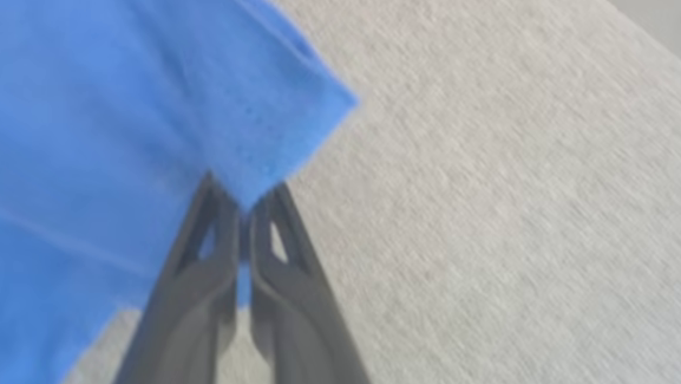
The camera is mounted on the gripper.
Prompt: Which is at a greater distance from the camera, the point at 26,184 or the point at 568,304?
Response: point at 568,304

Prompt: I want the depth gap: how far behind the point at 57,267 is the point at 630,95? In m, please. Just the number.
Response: 0.088

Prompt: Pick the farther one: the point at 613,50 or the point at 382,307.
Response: point at 613,50

